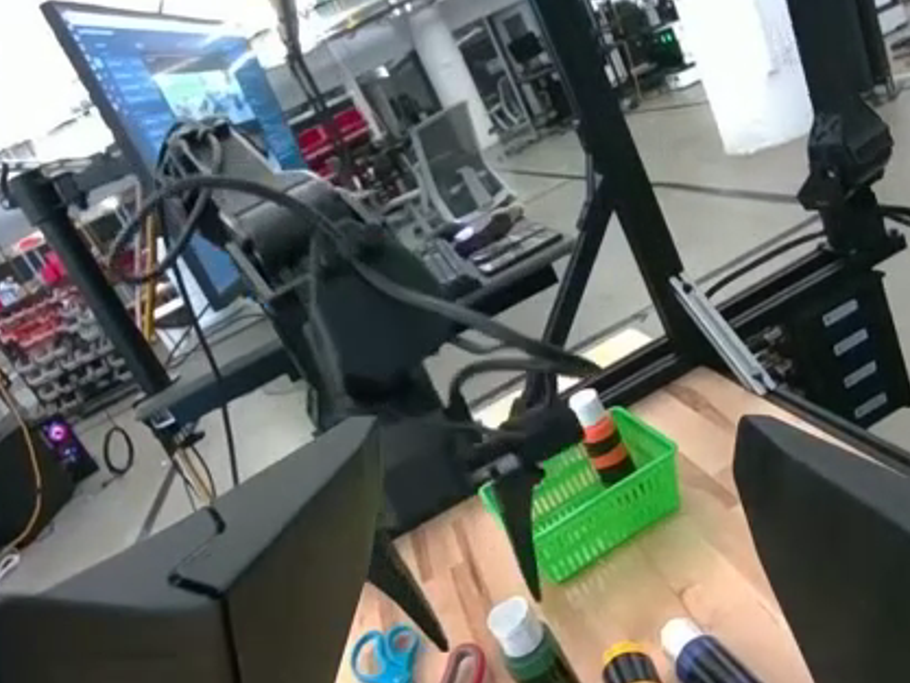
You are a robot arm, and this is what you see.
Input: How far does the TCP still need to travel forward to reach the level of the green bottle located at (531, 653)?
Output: 21.9 cm
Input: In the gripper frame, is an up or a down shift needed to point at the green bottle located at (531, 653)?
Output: down
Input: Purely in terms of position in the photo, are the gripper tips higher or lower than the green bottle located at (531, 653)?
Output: higher
